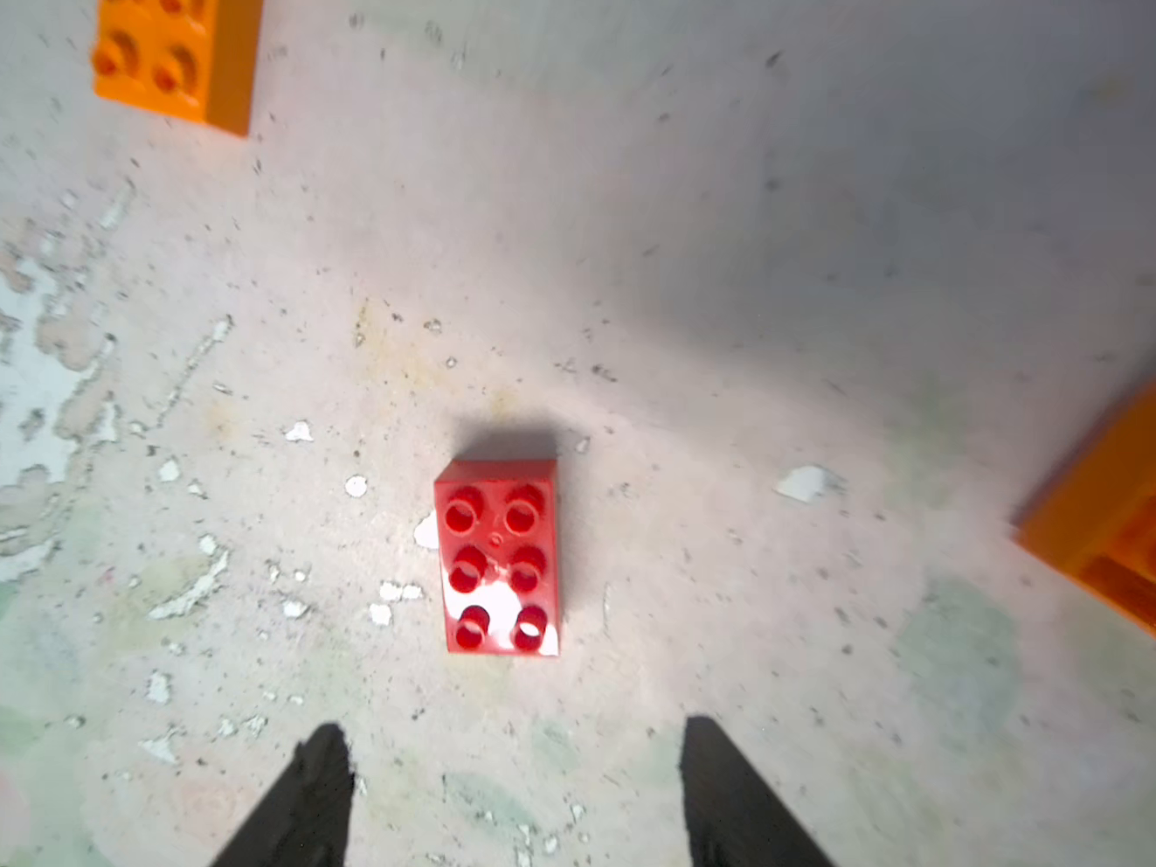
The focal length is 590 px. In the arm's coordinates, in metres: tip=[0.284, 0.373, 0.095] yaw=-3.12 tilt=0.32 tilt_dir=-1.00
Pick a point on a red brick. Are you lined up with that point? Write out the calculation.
Red brick: at (498, 558)
Going straight down, the gripper lands at: (542, 572)
Error right in the image ≈ -0.011 m
Error up in the image ≈ 0.002 m
Image right, in the arm's axes = (cos(yaw), sin(yaw)) = (cos(-3.12), sin(-3.12)) = (-1.000, -0.022)
Image up, in the arm's axes = (-sin(yaw), cos(yaw)) = (0.022, -1.000)
Move = error right × image right + error up × image up = -0.011 × (-1.000, -0.022) + 0.002 × (0.022, -1.000) = (0.011, -0.002) m
New position = tip + move = (0.284, 0.373) + (0.011, -0.002) = (0.295, 0.371) m
Length of the move = √(0.011² + (-0.002)²) = 0.011 m
Lined up (within 0.02 m)? 0.011 < 0.02, so yes
